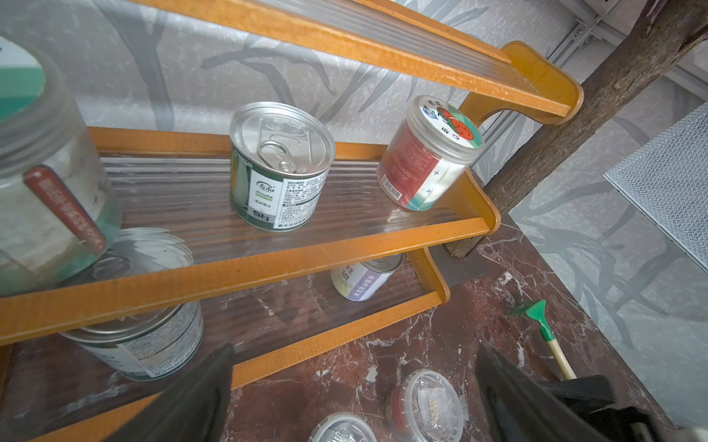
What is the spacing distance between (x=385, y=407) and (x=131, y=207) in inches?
12.60

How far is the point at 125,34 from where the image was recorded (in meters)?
0.29

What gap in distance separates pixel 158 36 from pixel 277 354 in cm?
38.4

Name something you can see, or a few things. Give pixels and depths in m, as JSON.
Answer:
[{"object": "low can", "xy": [142, 344], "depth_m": 0.161}]

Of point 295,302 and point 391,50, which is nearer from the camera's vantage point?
point 391,50

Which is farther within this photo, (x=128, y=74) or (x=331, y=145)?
(x=128, y=74)

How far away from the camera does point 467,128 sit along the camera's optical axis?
0.26m

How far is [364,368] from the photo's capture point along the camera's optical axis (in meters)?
0.32

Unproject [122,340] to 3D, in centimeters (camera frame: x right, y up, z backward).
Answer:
(-13.8, -6.8, -14.9)

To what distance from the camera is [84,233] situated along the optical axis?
13.1cm

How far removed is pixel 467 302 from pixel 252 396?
1.202 ft

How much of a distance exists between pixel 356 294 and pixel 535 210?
25.30 inches

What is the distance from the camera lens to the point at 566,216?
0.64 m

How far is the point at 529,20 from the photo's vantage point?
20.27 inches

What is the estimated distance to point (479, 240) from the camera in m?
0.47

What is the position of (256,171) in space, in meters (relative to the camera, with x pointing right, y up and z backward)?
(-0.062, 0.029, -0.160)

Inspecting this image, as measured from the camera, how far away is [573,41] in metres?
0.57

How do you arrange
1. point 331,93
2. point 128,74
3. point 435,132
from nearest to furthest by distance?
point 435,132 < point 128,74 < point 331,93
